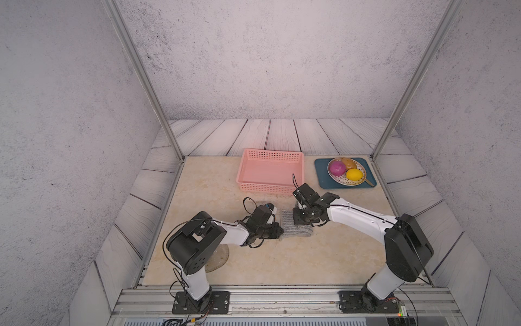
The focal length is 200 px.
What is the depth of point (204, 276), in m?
0.60
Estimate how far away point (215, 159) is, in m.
1.24
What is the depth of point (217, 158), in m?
1.25
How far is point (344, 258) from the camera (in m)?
0.85
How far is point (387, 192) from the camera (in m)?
1.12
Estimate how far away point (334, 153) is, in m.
1.27
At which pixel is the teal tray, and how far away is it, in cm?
(321, 165), 117.7 cm
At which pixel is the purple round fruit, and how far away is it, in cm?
(336, 167), 108.9 cm
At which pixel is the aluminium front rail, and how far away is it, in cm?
(305, 303), 75.7 cm
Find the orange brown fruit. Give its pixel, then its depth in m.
(348, 163), 1.118 m
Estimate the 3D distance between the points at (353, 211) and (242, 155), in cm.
71.6
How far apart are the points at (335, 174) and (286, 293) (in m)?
0.63
